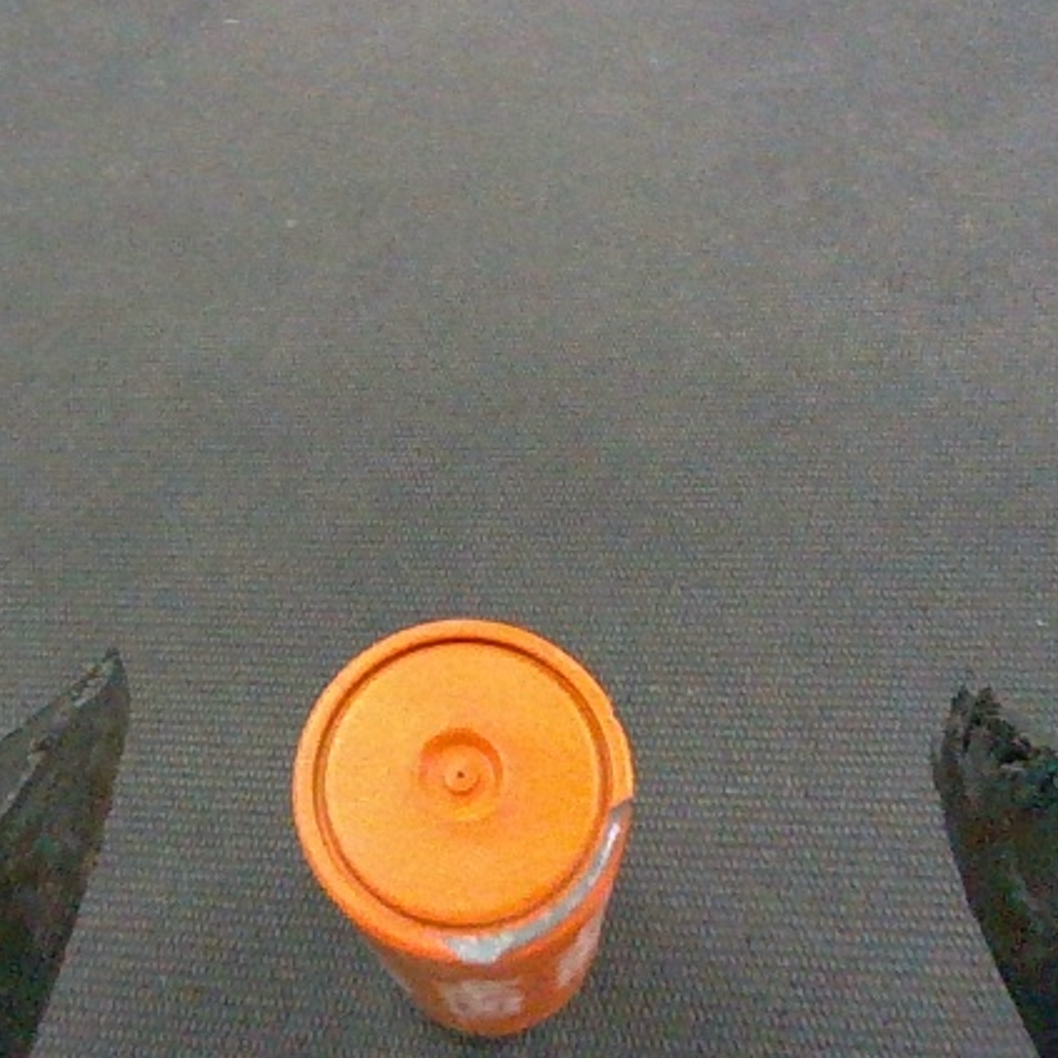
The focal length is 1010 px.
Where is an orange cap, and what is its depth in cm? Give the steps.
Location: (463, 824)
Opposite edges: (351, 921), (612, 706)
Apparent span = √((612 − 351)² + (921 − 706)²) = 338 px
Real span ≈ 4.4 cm
Depth = focal length × real span ÷ apparent span = 1010 × 4.4 ÷ 338 = 13.1 cm
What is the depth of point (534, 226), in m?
0.334
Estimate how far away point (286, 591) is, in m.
0.249
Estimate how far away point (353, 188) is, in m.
0.356
